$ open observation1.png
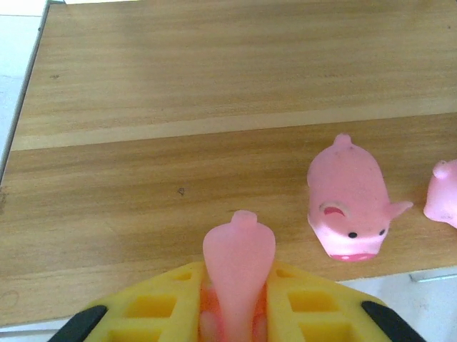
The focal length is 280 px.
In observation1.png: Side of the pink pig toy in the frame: right.
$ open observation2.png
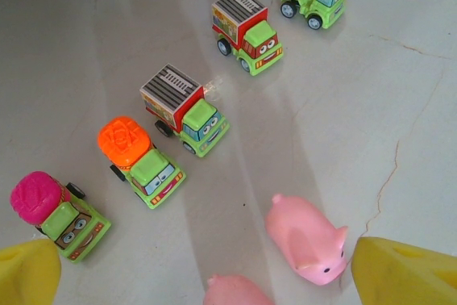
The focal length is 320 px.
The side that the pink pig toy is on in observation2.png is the right.
